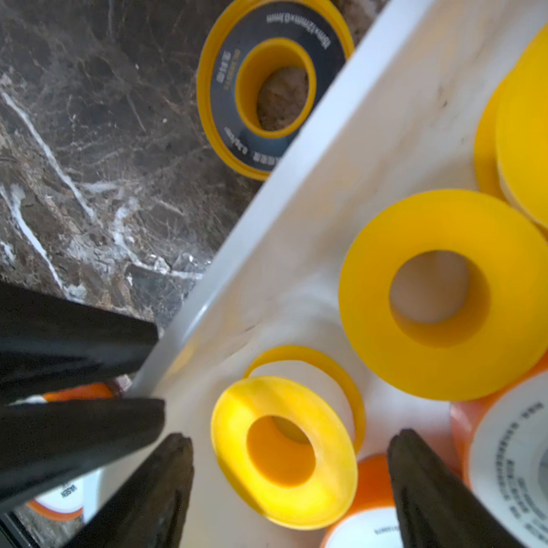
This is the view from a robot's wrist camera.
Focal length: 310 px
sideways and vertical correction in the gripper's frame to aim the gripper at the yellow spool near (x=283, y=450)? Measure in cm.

0.3 to the left, then 2.5 down

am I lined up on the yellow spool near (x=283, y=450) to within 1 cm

nope

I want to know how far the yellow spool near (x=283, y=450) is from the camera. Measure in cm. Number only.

12.1

